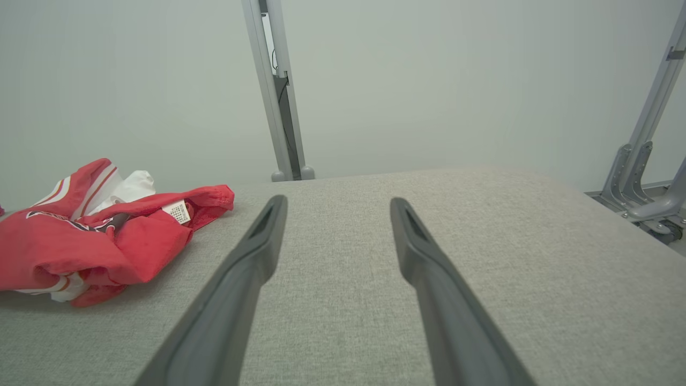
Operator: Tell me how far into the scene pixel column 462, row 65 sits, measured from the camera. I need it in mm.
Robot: 627mm
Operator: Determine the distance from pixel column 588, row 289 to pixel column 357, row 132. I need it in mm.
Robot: 584mm
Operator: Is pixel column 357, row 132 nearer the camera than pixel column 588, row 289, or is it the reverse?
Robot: Pixel column 588, row 289
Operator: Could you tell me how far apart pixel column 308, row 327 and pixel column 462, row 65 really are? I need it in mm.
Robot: 673mm
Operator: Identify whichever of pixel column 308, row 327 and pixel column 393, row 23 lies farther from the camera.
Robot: Pixel column 393, row 23
